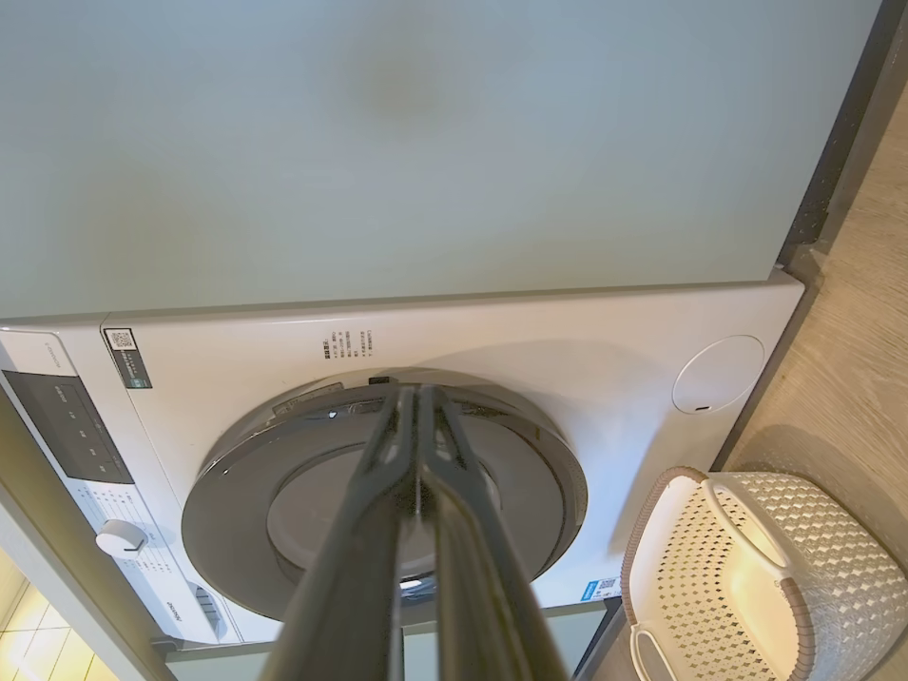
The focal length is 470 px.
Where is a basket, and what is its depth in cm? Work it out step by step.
Position in the image: (768, 600)
Edge pixels: (622, 575), (903, 575)
Span in pixels = 903 - 622 = 281 px
Actual span ≈ 30.7 cm
Distance = focal length × actual span / span in pixels = 470 × 30.7 / 281 = 51.3 cm
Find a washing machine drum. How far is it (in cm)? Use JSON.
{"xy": [265, 497], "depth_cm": 52.1}
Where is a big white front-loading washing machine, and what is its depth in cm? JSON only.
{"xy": [198, 410], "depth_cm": 44.5}
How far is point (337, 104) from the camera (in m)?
0.33
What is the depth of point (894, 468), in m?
0.42
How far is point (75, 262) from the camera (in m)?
0.35
